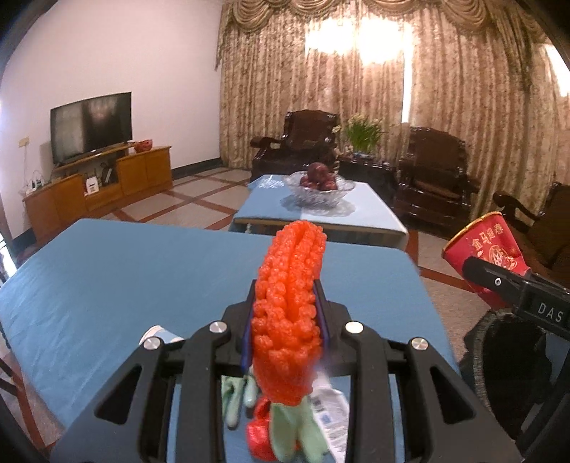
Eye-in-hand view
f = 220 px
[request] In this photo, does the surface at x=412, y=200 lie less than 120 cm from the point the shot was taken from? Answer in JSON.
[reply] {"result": false}
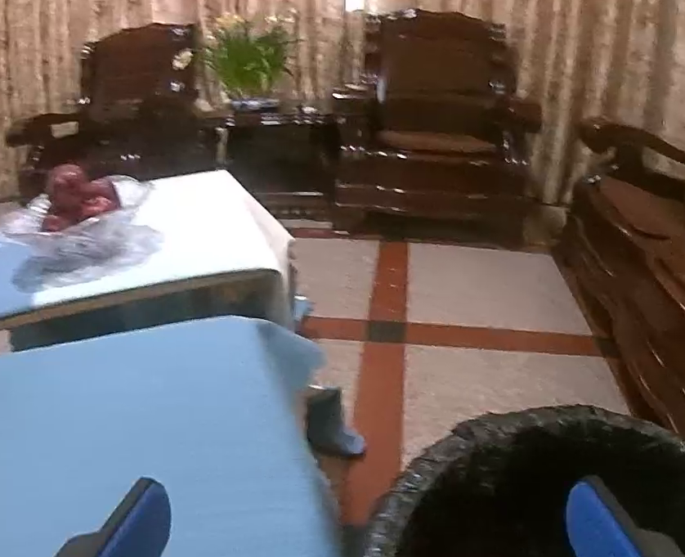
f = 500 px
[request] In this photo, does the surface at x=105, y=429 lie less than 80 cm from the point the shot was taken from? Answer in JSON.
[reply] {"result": true}
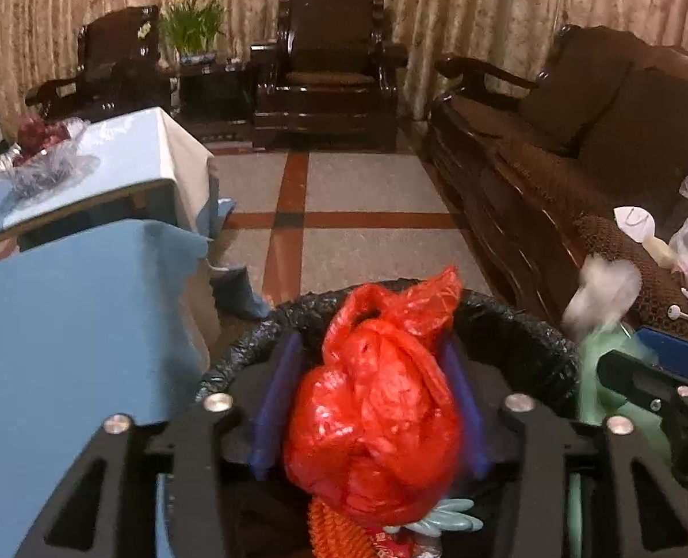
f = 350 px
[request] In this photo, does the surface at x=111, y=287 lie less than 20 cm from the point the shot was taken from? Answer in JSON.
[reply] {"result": false}
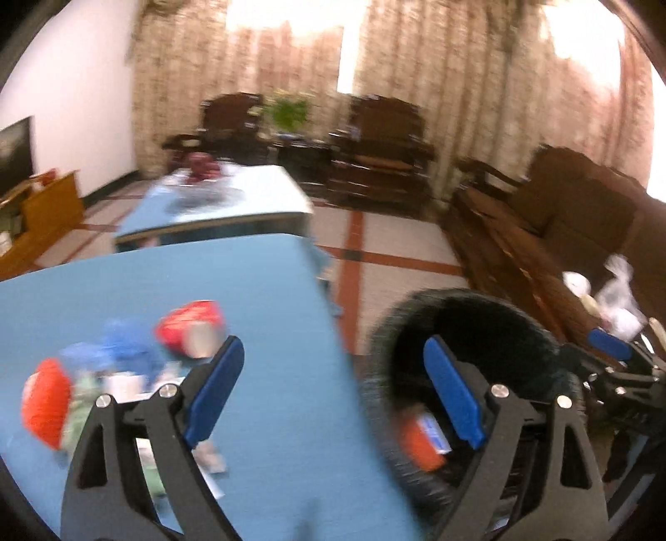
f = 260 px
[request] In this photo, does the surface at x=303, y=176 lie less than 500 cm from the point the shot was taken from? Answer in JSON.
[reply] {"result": true}
